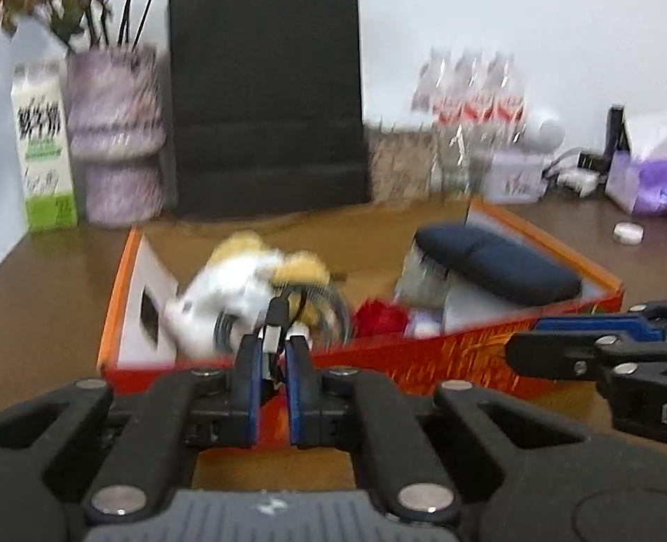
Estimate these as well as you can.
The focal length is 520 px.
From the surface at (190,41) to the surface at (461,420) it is 64.0 centimeters.
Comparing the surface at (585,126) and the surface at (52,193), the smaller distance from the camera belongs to the surface at (52,193).
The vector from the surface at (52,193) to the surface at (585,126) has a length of 93.3 centimeters.
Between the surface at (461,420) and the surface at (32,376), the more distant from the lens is the surface at (32,376).
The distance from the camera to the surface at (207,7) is 59.3 centimeters.
